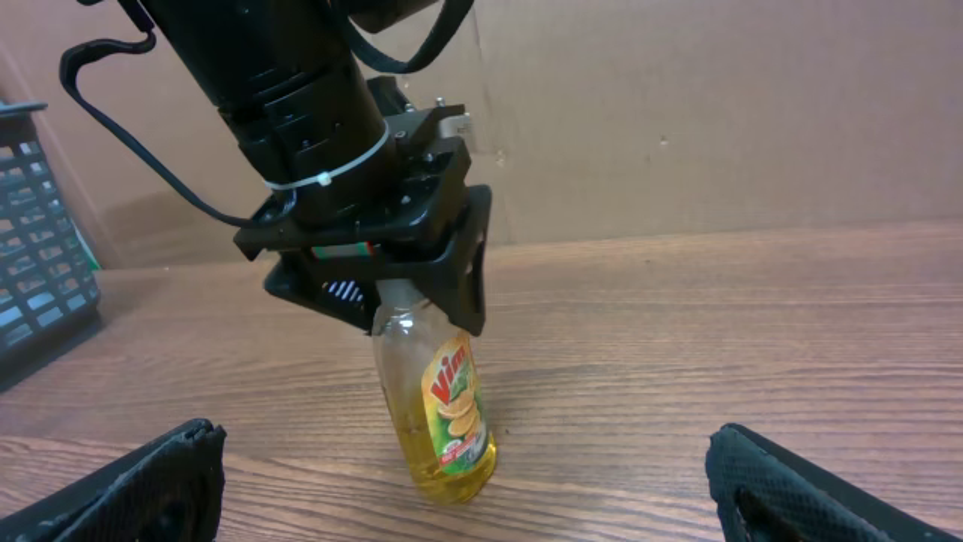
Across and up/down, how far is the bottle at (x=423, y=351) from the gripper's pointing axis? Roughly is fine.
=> 3 centimetres to the left, 7 centimetres down
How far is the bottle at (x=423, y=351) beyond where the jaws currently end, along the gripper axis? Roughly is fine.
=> 14 centimetres
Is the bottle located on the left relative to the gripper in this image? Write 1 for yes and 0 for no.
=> 1
